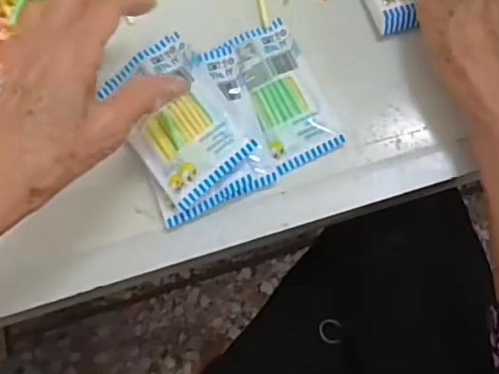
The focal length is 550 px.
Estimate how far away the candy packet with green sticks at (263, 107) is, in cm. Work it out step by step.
Opposite edges: (239, 34), (306, 164)
Physical size ≈ 10.2 cm
Size in the image = √((306 − 239)² + (164 − 34)²) = 146 px
Distance from the camera = focal length × physical size / size in the image = 550 × 10.2 / 146 = 38.4 cm
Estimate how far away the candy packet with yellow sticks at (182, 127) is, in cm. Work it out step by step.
Opposite edges: (133, 54), (219, 182)
Physical size ≈ 10.1 cm
Size in the image = √((219 − 133)² + (182 − 54)²) = 154 px
Distance from the camera = focal length × physical size / size in the image = 550 × 10.1 / 154 = 36.1 cm
